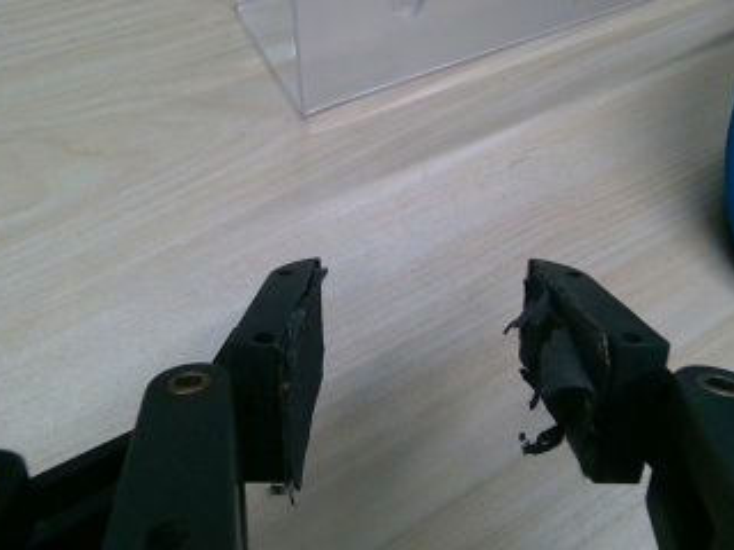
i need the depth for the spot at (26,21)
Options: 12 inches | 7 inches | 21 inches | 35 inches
7 inches
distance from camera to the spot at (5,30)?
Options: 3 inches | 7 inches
7 inches
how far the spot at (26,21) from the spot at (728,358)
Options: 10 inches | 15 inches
10 inches
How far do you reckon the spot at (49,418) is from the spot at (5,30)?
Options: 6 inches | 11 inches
6 inches
